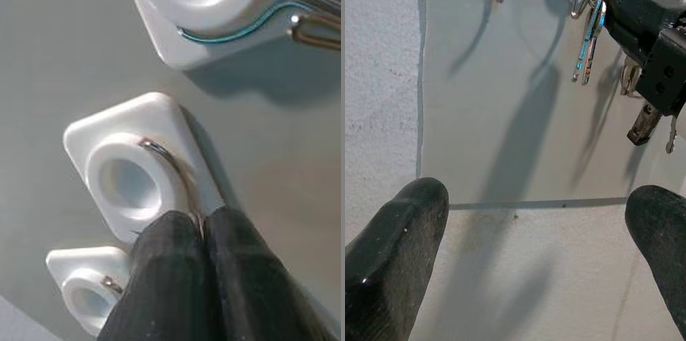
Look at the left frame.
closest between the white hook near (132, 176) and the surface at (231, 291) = surface at (231, 291)
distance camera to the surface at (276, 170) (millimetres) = 118
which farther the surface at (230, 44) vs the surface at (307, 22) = surface at (230, 44)
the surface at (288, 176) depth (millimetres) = 116
